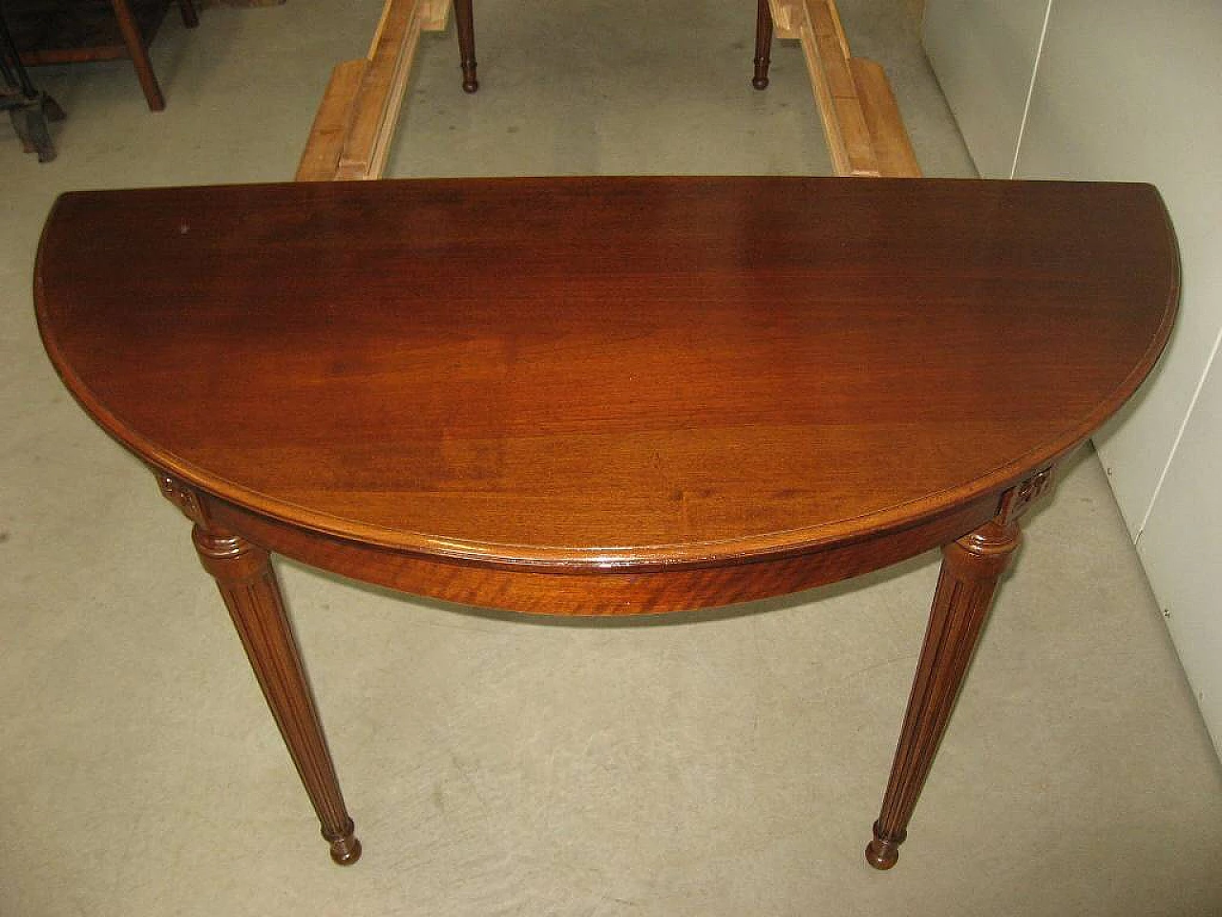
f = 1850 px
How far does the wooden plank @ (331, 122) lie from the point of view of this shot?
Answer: 114.5 inches from the camera.
